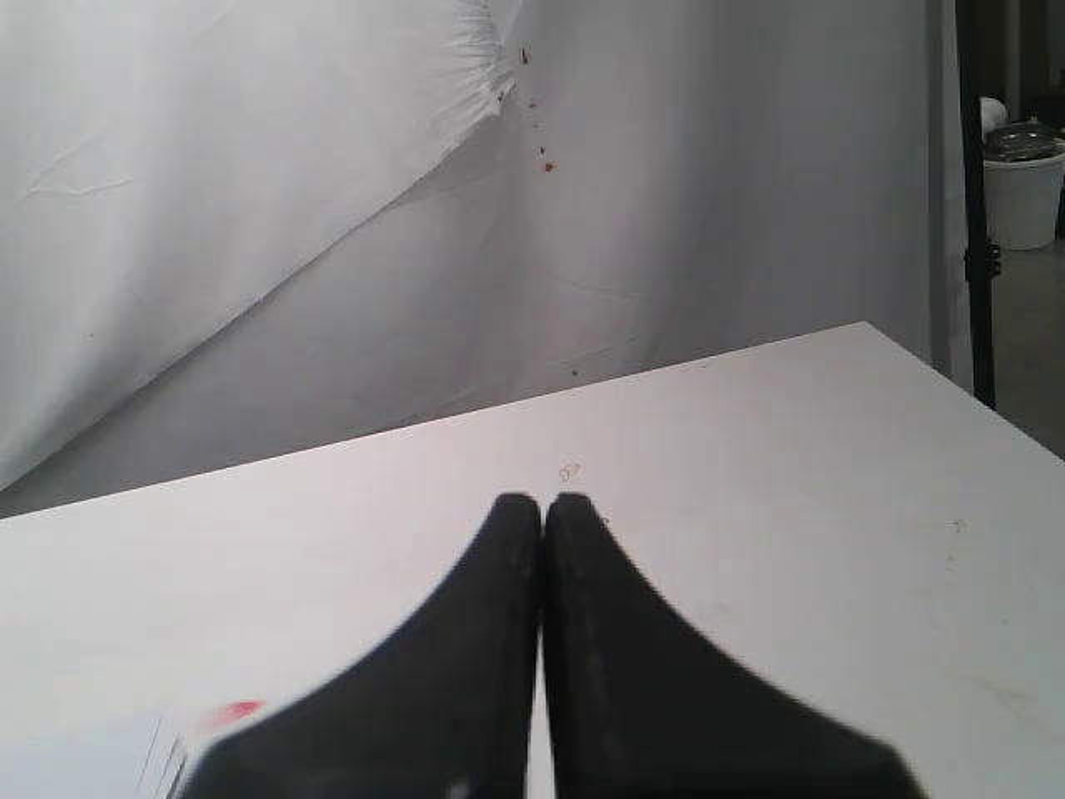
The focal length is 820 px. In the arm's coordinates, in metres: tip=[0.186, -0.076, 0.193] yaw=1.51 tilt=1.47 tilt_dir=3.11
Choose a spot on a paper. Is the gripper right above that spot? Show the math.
Paper: at (84, 761)
Where the gripper would land: below the image
Offset right in the image ≈ -0.267 m
Offset up in the image ≈ 0.183 m
Image right, in the arm's axes = (cos(yaw), sin(yaw)) = (cos(1.51), sin(1.51)) = (0.061, 0.998)
Image up, in the arm's axes = (-sin(yaw), cos(yaw)) = (-0.998, 0.061)
Move = offset right × image right + offset up × image up = -0.267 × (0.061, 0.998) + 0.183 × (-0.998, 0.061) = (-0.199, -0.255) m
New position = tip + move = (0.186, -0.076) + (-0.199, -0.255) = (-0.013, -0.331) m
Length of the move = √((-0.199)² + (-0.255)²) = 0.323 m
Lined up (within 0.02 m)? 0.323 ≥ 0.02, so no
